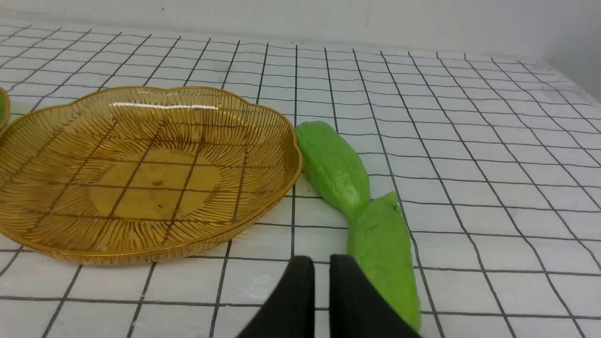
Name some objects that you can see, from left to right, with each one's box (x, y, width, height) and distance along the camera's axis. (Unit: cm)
amber plastic bowl: [0, 87, 302, 178], 38.8 cm
green cucumber: [296, 121, 125, 210], 28.4 cm

